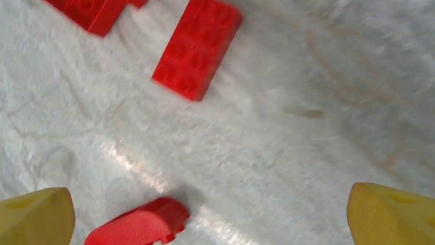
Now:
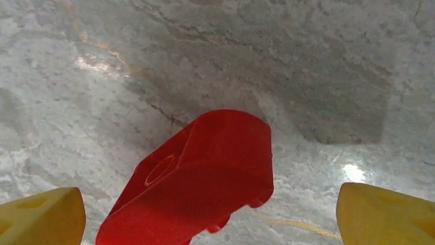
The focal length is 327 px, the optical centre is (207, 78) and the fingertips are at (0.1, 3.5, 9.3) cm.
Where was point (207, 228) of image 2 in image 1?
out of view
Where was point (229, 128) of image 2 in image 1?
[166, 206]
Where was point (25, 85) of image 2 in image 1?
[83, 154]
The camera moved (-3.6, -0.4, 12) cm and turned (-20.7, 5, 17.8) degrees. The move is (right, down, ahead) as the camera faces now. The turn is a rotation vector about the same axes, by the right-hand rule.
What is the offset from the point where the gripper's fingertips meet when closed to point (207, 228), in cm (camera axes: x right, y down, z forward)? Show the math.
In image 1: out of view, so can't triangulate
Depth ≈ 9.3 cm
Right of the camera = (x − centre x) × depth / focal length = (207 − 207) × 9.3 / 327 = 0.0 cm
Down from the camera = (y − centre y) × depth / focal length = (228 − 78) × 9.3 / 327 = 4.3 cm
Offset = (right, down, depth) − fingertips = (0.0, 4.3, 9.3) − (0.1, 3.5, 9.3) = (-0.1, 0.8, 0.0) cm
Is that point where the fingertips would close? yes
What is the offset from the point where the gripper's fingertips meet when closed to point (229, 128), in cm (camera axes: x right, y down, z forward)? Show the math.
In image 1: (166, 206)
Lens distortion: small
Corrected for the turn = (166, 206) rotated by (20.7, -5, -17.8) degrees = (162, 94)
Disparity in x = 162 − 229 = -67 px
Pixels from centre = 162 − 207 = -45 px
Depth = (focal length × move right − pixels from centre × move ahead) / disparity = (327 × (-3.6) − (-45) × 12) / (-67) = (-1177.2 − (-540)) / (-67) = -637.2 / (-67) = 9.5 cm
Right of the camera = (x − centre x) × depth / focal length = (229 − 207) × 9.5 / 327 = 0.6 cm
Down from the camera = (y − centre y) × depth / focal length = (128 − 78) × 9.5 / 327 = 1.5 cm
Offset = (right, down, depth) − fingertips = (0.6, 1.5, 9.5) − (0.1, 3.5, 9.3) = (0.5, -2.0, 0.2) cm
Is that point where the fingertips would close? maybe
